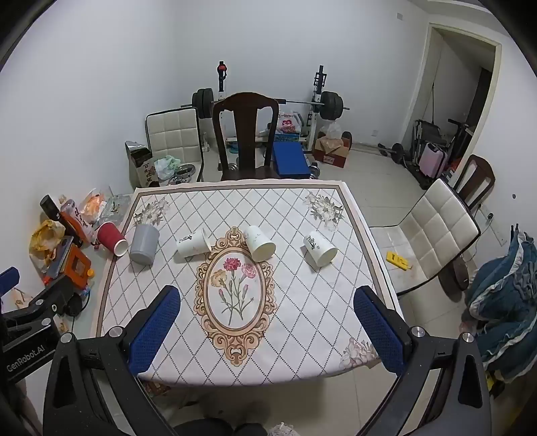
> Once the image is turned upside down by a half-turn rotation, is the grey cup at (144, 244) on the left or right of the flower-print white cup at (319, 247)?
right
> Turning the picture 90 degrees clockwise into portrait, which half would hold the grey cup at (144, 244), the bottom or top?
top
